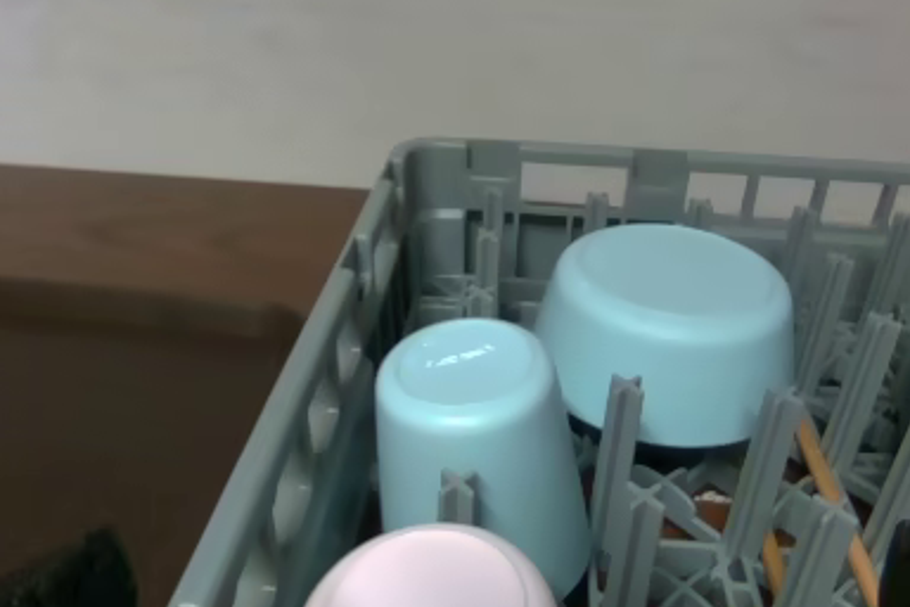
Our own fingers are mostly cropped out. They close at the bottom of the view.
Straight-line distance, gripper fingertips to the blue cup near (468, 392)?
5 in
